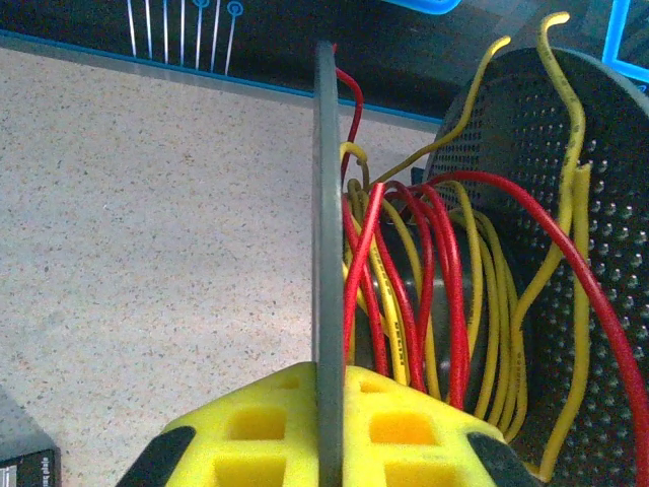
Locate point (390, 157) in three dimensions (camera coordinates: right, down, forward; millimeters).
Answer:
(91, -117, 542)

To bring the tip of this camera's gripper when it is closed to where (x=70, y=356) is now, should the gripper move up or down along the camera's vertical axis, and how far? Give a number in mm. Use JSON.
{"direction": "down", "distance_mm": 63}

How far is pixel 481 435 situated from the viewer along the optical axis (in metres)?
0.062

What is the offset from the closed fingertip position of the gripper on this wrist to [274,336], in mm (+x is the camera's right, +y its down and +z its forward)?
(-52, 60, 305)

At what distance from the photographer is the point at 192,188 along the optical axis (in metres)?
0.430

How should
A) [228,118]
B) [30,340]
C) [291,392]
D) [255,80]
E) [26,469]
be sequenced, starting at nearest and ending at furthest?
1. [291,392]
2. [26,469]
3. [30,340]
4. [228,118]
5. [255,80]

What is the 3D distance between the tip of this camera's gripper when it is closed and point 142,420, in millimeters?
310

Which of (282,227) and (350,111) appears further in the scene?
(350,111)

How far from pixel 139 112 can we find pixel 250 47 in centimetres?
15.7

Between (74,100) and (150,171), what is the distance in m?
0.116

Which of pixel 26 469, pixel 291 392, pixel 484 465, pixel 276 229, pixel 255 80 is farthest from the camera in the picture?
pixel 255 80

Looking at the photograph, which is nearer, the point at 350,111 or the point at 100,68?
the point at 100,68

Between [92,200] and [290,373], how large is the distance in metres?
0.386

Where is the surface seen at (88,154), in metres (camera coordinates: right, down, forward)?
(-0.246, -0.092, 0.408)

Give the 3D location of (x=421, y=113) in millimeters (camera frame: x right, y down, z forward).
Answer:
(150, -200, 608)

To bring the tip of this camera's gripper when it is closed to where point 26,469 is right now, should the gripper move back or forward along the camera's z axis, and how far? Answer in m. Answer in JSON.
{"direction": "forward", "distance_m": 0.191}

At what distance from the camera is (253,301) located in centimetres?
40.4

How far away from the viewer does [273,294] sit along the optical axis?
0.414 metres

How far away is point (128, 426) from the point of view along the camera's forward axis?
1.080ft

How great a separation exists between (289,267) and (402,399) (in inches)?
14.28

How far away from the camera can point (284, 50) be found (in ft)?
1.616

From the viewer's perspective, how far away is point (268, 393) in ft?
0.248

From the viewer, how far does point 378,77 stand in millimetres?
542

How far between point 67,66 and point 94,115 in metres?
0.071

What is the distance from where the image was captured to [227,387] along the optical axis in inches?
14.41

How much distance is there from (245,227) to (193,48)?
0.785 feet
